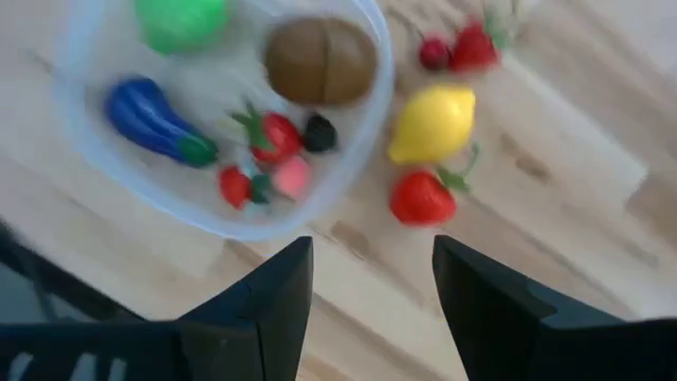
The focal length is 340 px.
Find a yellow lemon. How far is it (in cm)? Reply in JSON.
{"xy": [433, 125], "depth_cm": 20.1}
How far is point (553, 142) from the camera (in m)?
0.245
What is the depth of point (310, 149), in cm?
22.4
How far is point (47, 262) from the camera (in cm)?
24.6
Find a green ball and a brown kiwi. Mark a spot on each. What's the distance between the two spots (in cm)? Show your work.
Green ball: at (181, 19), depth ≈ 18.5 cm
Brown kiwi: at (321, 58), depth ≈ 18.4 cm
Offset across the image ≈ 7.9 cm
Depth offset = 18.5 − 18.4 = 0.1 cm
Straight-line distance = √(offset across the image² + depth offset²) = √(7.9² + 0.1²) = 7.9 cm
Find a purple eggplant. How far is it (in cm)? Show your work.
Location: (148, 120)
Opposite edges: (140, 146), (175, 112)
Size in pixels = √((175 − 140)² + (146 − 112)²) = 49 px
Real size ≈ 3.1 cm
Depth = focal length × real size ÷ size in pixels = 340 × 3.1 ÷ 49 = 21.5 cm
